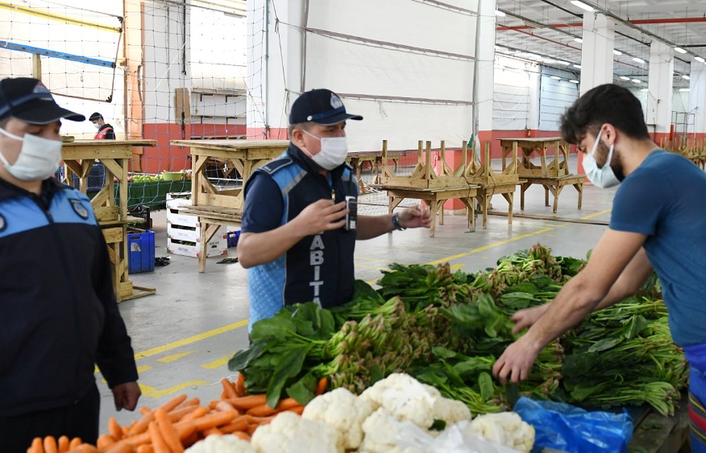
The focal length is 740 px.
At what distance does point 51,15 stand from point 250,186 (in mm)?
15669

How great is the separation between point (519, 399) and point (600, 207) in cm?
1497

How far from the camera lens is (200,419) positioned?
2.08m

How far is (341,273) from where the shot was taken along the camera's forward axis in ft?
10.5

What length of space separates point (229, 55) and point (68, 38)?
15.1ft

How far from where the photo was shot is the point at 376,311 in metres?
2.81

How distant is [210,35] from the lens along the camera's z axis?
2008 centimetres

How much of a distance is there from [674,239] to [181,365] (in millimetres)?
4295

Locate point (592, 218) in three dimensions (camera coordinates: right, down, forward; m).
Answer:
(4.78, -0.16, 14.56)

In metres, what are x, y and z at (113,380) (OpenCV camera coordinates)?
(-0.89, 0.57, 2.77)

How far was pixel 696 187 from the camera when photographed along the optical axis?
2384 millimetres

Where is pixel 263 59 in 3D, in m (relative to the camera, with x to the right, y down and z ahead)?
(-1.27, -2.38, 10.61)

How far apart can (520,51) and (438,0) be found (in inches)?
832

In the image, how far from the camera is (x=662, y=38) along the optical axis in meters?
25.8

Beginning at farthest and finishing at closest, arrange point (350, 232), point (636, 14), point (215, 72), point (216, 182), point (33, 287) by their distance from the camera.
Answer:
point (636, 14), point (215, 72), point (216, 182), point (350, 232), point (33, 287)

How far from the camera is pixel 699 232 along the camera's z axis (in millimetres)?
2359

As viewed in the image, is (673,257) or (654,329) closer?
(673,257)

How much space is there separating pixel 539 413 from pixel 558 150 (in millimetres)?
13648

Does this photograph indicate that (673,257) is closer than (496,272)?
Yes

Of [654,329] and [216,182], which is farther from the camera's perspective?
[216,182]

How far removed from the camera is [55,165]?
240cm

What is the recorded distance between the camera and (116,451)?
1919 millimetres

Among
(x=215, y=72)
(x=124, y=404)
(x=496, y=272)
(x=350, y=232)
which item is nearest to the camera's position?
(x=124, y=404)
